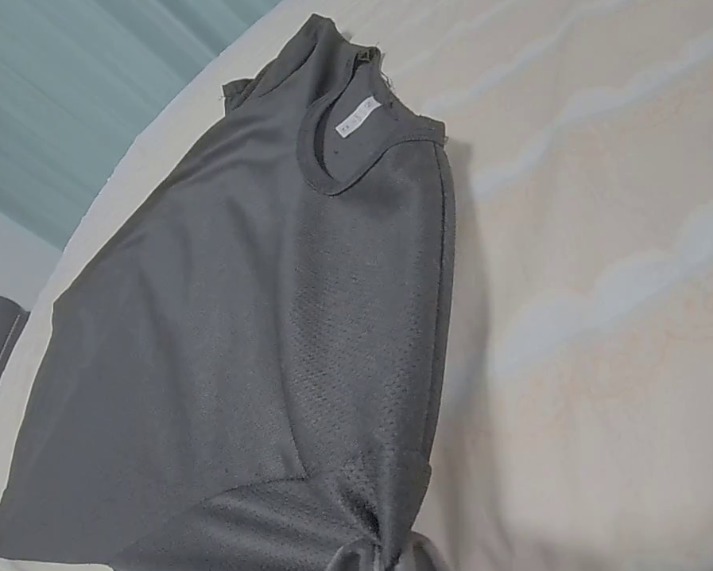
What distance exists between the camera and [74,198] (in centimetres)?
206.4

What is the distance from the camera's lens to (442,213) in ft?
0.498

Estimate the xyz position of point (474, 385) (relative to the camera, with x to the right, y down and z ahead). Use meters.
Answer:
(0.035, 0.030, 0.118)

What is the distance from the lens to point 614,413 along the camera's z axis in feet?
0.293

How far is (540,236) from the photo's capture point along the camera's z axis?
132 millimetres

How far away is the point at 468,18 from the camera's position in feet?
0.863

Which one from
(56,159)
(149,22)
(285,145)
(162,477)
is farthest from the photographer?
(56,159)

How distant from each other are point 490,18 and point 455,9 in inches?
2.13

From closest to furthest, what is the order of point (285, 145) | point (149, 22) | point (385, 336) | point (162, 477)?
point (385, 336) → point (162, 477) → point (285, 145) → point (149, 22)

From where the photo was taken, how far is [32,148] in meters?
1.778

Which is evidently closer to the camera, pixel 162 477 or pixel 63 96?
pixel 162 477

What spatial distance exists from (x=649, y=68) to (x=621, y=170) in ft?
0.204

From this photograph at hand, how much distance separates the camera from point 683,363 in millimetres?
84

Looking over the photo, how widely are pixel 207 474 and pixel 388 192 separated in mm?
148

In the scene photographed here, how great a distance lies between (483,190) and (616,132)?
0.184 feet

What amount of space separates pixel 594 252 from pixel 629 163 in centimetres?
3.9

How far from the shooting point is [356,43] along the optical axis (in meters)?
0.374

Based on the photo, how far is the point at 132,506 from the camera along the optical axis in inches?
7.52

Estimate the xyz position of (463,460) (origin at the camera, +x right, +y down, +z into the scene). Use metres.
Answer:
(0.030, 0.049, 0.108)

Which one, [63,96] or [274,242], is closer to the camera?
[274,242]

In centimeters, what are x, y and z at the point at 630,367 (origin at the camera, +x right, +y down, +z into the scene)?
(7.1, 2.0, 9.2)

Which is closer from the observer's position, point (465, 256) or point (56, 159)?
point (465, 256)

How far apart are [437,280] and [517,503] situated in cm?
7.4
